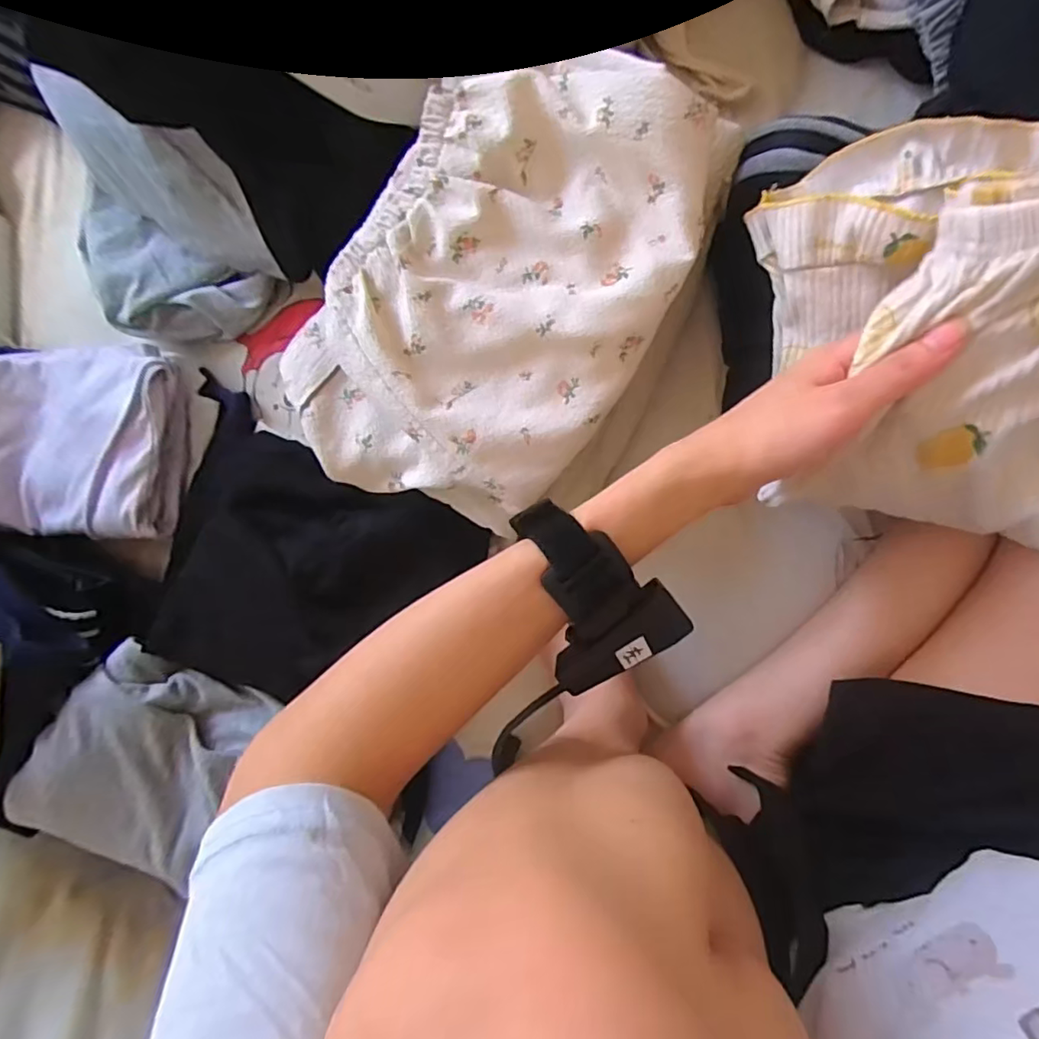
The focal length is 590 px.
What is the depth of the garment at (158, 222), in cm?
43.1
